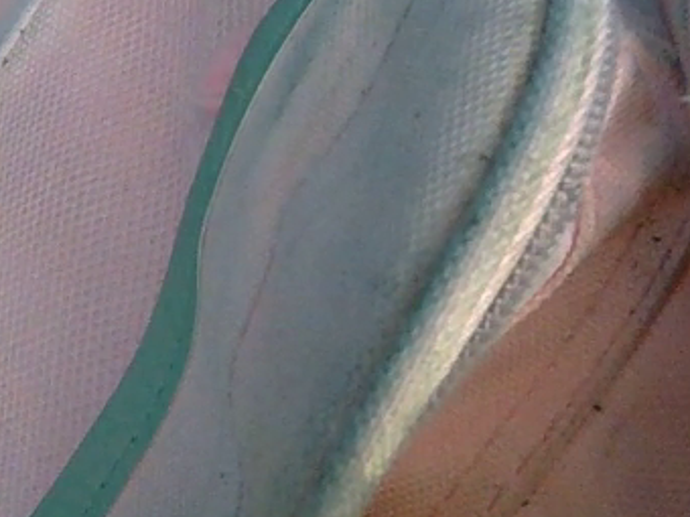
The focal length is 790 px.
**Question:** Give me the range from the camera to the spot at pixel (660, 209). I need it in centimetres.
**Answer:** 8.7 centimetres

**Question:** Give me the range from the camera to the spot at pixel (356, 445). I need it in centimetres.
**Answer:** 7.2 centimetres

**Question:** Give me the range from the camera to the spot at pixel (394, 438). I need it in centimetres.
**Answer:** 7.2 centimetres

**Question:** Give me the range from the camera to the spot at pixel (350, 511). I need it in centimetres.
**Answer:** 7.2 centimetres

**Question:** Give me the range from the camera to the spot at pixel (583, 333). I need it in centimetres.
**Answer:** 8.8 centimetres

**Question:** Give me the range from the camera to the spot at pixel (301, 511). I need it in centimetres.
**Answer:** 7.3 centimetres

